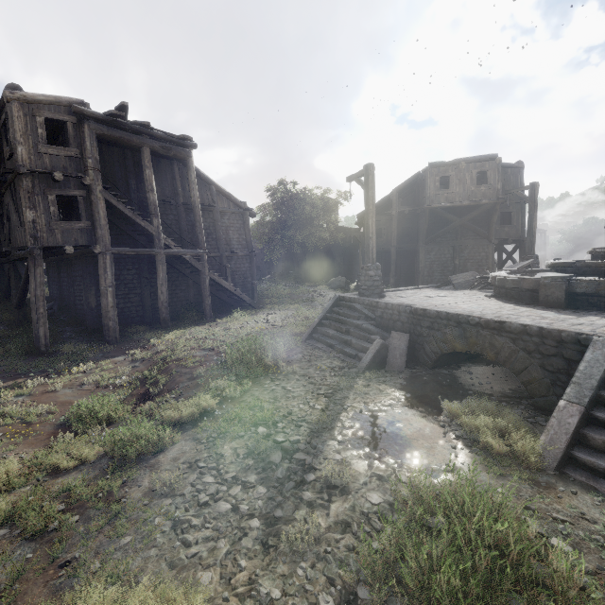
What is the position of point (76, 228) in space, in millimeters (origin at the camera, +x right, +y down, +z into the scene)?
(-9081, -2976, 12133)

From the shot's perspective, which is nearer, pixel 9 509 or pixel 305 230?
pixel 9 509

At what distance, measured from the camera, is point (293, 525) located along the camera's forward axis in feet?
11.4

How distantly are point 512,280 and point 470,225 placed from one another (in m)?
16.3

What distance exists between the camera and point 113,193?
12992 mm

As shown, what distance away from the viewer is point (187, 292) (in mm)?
18016

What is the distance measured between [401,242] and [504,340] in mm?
22780

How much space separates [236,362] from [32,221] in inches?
380

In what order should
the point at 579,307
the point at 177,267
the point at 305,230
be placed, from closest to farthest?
the point at 579,307 < the point at 177,267 < the point at 305,230

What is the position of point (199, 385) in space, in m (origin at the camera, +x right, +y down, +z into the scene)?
(-2.64, 2.13, 7.80)

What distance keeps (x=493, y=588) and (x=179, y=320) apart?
16.8m

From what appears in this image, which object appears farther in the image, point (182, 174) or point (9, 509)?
point (182, 174)

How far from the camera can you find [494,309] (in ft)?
25.8

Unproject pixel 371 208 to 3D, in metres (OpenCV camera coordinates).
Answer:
(2.52, -3.42, 10.98)

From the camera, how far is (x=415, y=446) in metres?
4.81

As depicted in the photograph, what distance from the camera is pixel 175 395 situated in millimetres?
7656

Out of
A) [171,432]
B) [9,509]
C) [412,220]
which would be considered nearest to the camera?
[9,509]

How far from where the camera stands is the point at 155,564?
3092mm

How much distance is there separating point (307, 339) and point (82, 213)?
10.5 metres

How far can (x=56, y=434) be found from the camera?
6.70m

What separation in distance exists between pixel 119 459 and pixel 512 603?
5305mm

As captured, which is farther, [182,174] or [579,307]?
[182,174]

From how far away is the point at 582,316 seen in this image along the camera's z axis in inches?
262
